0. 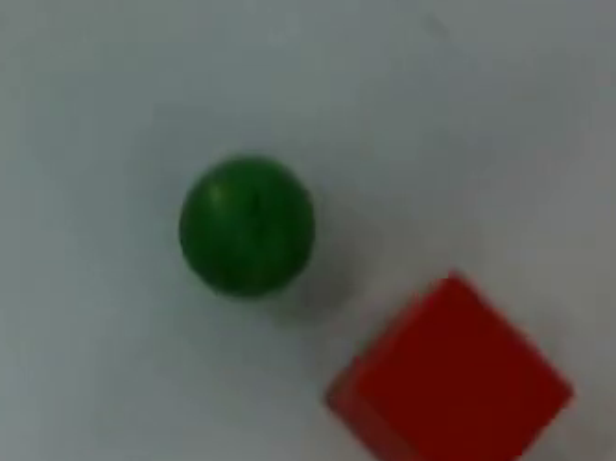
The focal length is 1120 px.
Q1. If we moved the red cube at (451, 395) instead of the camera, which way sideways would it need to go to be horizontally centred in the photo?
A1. Left.

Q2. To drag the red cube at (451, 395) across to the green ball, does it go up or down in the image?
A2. Up.

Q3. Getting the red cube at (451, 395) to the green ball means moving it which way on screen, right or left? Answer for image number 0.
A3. Left.

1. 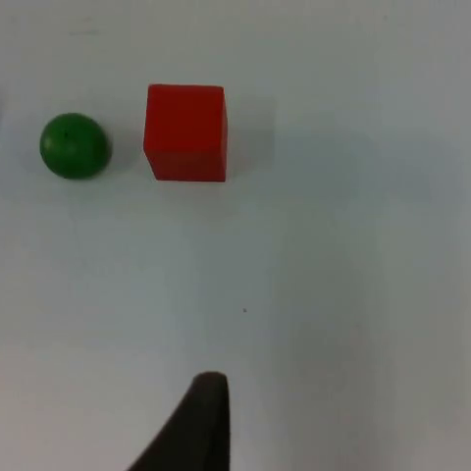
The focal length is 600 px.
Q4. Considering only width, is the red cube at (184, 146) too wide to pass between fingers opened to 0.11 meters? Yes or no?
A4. No.

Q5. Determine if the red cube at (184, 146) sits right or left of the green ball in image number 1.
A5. Right.

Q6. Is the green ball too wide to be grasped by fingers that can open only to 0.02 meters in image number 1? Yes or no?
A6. Yes.

